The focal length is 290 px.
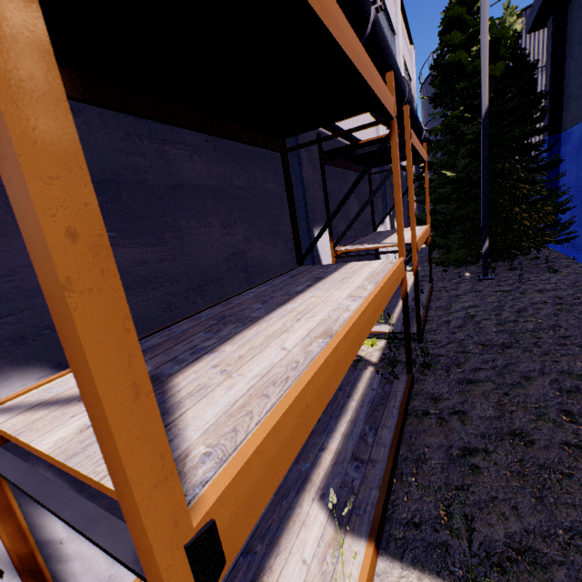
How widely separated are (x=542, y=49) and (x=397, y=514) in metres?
23.1

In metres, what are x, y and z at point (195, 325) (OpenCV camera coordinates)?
(-0.93, 0.33, 2.81)

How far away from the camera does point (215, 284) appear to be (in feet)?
11.9

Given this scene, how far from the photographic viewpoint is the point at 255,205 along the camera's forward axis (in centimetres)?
439

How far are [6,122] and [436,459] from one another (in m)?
4.46

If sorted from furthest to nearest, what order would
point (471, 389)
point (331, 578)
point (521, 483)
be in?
1. point (471, 389)
2. point (521, 483)
3. point (331, 578)

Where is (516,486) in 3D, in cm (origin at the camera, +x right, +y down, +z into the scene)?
(238, 207, 307)

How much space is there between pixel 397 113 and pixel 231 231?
7.16 meters

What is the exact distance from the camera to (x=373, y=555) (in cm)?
251

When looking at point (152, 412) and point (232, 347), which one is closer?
point (152, 412)

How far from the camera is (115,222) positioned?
8.43 feet

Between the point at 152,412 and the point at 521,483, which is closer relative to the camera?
the point at 152,412

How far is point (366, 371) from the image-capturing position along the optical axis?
5.31 metres

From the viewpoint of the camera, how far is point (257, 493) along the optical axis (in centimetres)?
109

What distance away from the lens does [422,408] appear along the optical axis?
445cm

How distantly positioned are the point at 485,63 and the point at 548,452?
1085 cm

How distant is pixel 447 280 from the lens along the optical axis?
11.1 m

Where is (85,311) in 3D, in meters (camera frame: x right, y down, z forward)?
(-0.42, 0.04, 0.60)

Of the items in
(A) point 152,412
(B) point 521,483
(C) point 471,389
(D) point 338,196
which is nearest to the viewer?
(A) point 152,412

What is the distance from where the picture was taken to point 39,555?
6.38ft

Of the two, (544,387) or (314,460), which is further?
(544,387)

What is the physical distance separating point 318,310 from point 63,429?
1904 millimetres

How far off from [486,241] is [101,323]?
12.1 m
